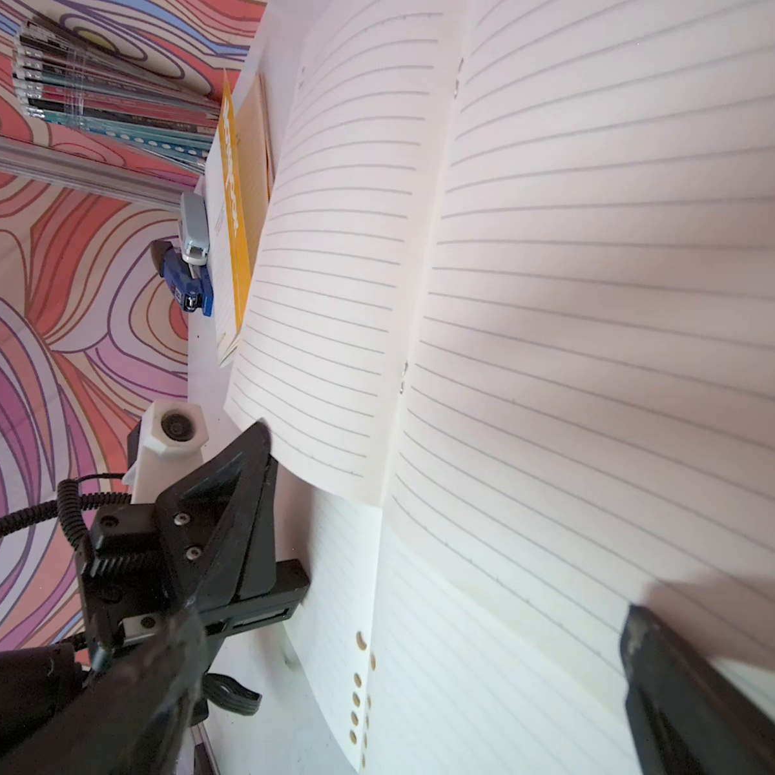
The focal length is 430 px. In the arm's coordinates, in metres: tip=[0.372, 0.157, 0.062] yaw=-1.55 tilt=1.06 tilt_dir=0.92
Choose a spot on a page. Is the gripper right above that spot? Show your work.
Page: pixel (331, 302)
Going straight down, the gripper lands at: (548, 594)
Gap right in the image: about -0.096 m
Gap up in the image: about 0.096 m
Image right, in the arm's axes = (cos(yaw), sin(yaw)) = (cos(-1.55), sin(-1.55)) = (0.021, -1.000)
Image up, in the arm's axes = (-sin(yaw), cos(yaw)) = (1.000, 0.021)
Move = gap right * image right + gap up * image up = -0.096 * (0.021, -1.000) + 0.096 * (1.000, 0.021) = (0.094, 0.098) m
New position = tip + move = (0.372, 0.157) + (0.094, 0.098) = (0.466, 0.255) m
Distance to move = sqrt(0.094^2 + 0.098^2) = 0.136 m
Lined up (within 0.02 m)? 0.136 >= 0.02, so no
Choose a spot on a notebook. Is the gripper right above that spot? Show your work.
Notebook: pixel (650, 321)
Going straight down, the gripper lands at: (548, 594)
Gap right in the image: about 0.035 m
Gap up in the image: about 0.064 m
Image right, in the arm's axes = (cos(yaw), sin(yaw)) = (cos(-1.55), sin(-1.55)) = (0.021, -1.000)
Image up, in the arm's axes = (-sin(yaw), cos(yaw)) = (1.000, 0.021)
Move = gap right * image right + gap up * image up = 0.035 * (0.021, -1.000) + 0.064 * (1.000, 0.021) = (0.065, -0.034) m
New position = tip + move = (0.372, 0.157) + (0.065, -0.034) = (0.437, 0.123) m
Distance to move = sqrt(0.065^2 + (-0.034)^2) = 0.073 m
Lined up (within 0.02 m)? 0.073 >= 0.02, so no
